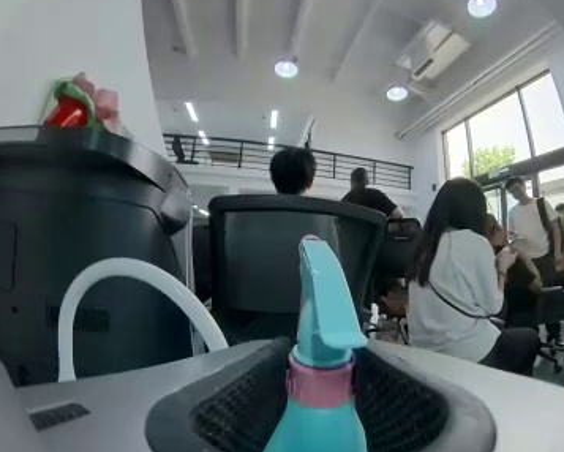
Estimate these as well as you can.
When you look at this picture and think about how far things are from the camera, which would you say is nearer, point x=203, y=103 or point x=334, y=15? Answer in JSON.
Answer:
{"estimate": "point x=334, y=15"}
distance from camera to point x=432, y=308 (feet)? Answer in JSON.
Answer:
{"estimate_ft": 2.3}
point x=337, y=101 or point x=509, y=67 nearer to camera
Answer in JSON.
Answer:
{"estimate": "point x=509, y=67"}
Give me the depth of point x=403, y=299. In feet, please. Answer in JSON.
Answer:
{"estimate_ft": 5.1}
How far is point x=433, y=326 from where the picture was taken (feet)? Answer in JSON.
Answer:
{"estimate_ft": 2.3}
Kindly provide the distance between point x=403, y=299 and point x=432, y=308. In feet, please. Answer in JSON.
Answer:
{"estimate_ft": 3.1}
